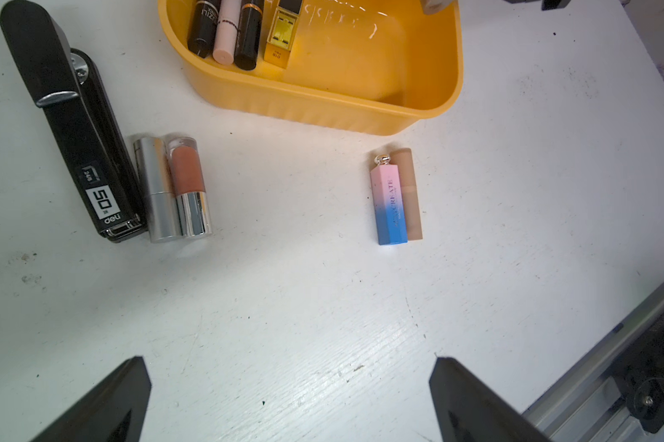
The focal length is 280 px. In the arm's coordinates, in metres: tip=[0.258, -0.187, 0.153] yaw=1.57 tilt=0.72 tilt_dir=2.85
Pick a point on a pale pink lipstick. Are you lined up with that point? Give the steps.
Pale pink lipstick: pixel (228, 15)
Spot straight below the gripper: (256, 318)
Gap right in the picture ≈ -0.032 m
Gap up in the picture ≈ 0.240 m
Picture right, in the arm's axes = (cos(yaw), sin(yaw)) = (cos(1.57), sin(1.57)) = (0.001, 1.000)
Picture up, in the arm's axes = (-sin(yaw), cos(yaw)) = (-1.000, 0.001)
Move = gap right · picture right + gap up · picture up = -0.032 · (0.001, 1.000) + 0.240 · (-1.000, 0.001) = (-0.240, -0.032) m
Target = tip + move = (0.258, -0.187) + (-0.240, -0.032) = (0.018, -0.219) m
Length of the move = √((-0.240)² + (-0.032)²) = 0.242 m
Lined up (within 0.02 m)? 0.242 ≥ 0.02, so no
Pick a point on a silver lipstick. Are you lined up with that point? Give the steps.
Silver lipstick: pixel (158, 190)
Spot straight below the gripper: (256, 318)
Gap right in the picture ≈ -0.077 m
Gap up in the picture ≈ 0.090 m
Picture right, in the arm's axes = (cos(yaw), sin(yaw)) = (cos(1.57), sin(1.57)) = (0.001, 1.000)
Picture up, in the arm's axes = (-sin(yaw), cos(yaw)) = (-1.000, 0.001)
Move = gap right · picture right + gap up · picture up = -0.077 · (0.001, 1.000) + 0.090 · (-1.000, 0.001) = (-0.090, -0.077) m
Target = tip + move = (0.258, -0.187) + (-0.090, -0.077) = (0.168, -0.264) m
Length of the move = √((-0.090)² + (-0.077)²) = 0.118 m
Lined up (within 0.02 m)? 0.118 ≥ 0.02, so no
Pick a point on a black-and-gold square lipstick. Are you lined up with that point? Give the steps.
Black-and-gold square lipstick: pixel (283, 24)
Spot straight below the gripper: (256, 318)
Gap right in the picture ≈ 0.016 m
Gap up in the picture ≈ 0.239 m
Picture right, in the arm's axes = (cos(yaw), sin(yaw)) = (cos(1.57), sin(1.57)) = (0.001, 1.000)
Picture up, in the arm's axes = (-sin(yaw), cos(yaw)) = (-1.000, 0.001)
Move = gap right · picture right + gap up · picture up = 0.016 · (0.001, 1.000) + 0.239 · (-1.000, 0.001) = (-0.239, 0.016) m
Target = tip + move = (0.258, -0.187) + (-0.239, 0.016) = (0.019, -0.171) m
Length of the move = √((-0.239)² + 0.016²) = 0.240 m
Lined up (within 0.02 m)? 0.240 ≥ 0.02, so no
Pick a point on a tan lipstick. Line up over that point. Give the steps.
Tan lipstick: pixel (413, 195)
Spot straight below the gripper: (256, 318)
Gap right in the picture ≈ 0.141 m
Gap up in the picture ≈ 0.099 m
Picture right, in the arm's axes = (cos(yaw), sin(yaw)) = (cos(1.57), sin(1.57)) = (0.001, 1.000)
Picture up, in the arm's axes = (-sin(yaw), cos(yaw)) = (-1.000, 0.001)
Move = gap right · picture right + gap up · picture up = 0.141 · (0.001, 1.000) + 0.099 · (-1.000, 0.001) = (-0.099, 0.141) m
Target = tip + move = (0.258, -0.187) + (-0.099, 0.141) = (0.159, -0.046) m
Length of the move = √((-0.099)² + 0.141²) = 0.172 m
Lined up already (within 0.02 m)? 0.172 ≥ 0.02, so no
